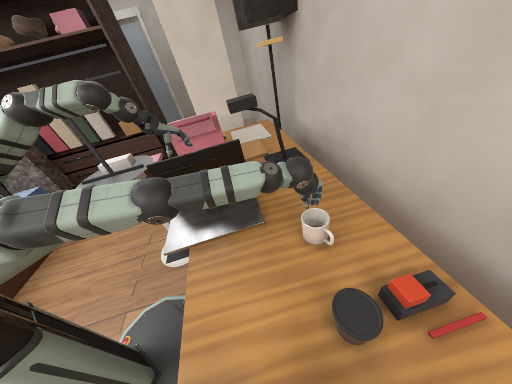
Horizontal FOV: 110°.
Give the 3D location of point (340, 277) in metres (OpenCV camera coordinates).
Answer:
(0.243, 0.246, 0.518)

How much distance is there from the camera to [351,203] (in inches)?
28.63

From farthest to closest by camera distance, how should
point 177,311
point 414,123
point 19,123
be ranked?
1. point 177,311
2. point 414,123
3. point 19,123

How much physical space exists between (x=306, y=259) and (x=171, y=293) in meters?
1.29

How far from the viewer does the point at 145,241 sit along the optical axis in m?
1.91

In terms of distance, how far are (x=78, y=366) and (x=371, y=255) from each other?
970mm

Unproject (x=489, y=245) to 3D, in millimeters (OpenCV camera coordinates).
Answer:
(820, 188, 633)

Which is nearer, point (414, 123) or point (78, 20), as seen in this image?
point (414, 123)

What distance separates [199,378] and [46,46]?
3.47 m

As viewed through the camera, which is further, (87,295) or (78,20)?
(78,20)

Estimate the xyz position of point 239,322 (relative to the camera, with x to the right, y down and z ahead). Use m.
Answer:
(-0.044, 0.348, 0.481)

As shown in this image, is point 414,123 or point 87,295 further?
point 87,295

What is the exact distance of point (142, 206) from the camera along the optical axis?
0.31m

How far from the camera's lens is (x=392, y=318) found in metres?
0.42

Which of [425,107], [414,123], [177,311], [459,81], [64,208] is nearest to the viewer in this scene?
[64,208]

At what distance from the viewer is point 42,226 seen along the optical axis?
0.28m

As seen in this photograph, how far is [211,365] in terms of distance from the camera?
42.4 centimetres

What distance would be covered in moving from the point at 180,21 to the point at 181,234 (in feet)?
5.42

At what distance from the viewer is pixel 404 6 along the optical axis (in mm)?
667

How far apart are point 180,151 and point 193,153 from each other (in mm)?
625

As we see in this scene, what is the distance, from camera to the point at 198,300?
0.55 m

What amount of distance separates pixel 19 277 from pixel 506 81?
11.286 ft

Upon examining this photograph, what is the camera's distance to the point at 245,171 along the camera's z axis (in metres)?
0.35
